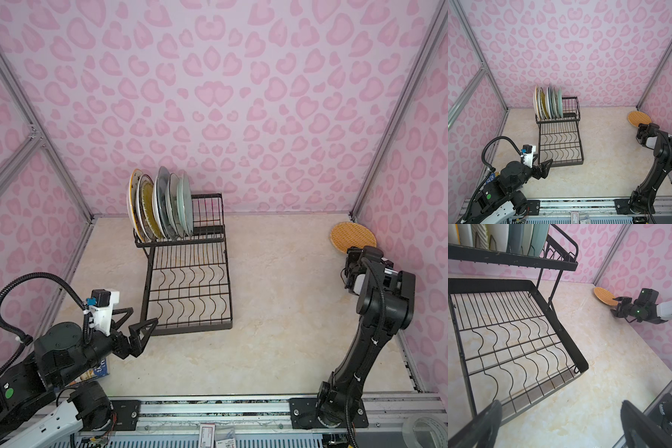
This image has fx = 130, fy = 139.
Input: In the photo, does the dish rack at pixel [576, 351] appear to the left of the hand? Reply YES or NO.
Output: NO
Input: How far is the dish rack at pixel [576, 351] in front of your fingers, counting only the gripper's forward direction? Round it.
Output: 27 cm
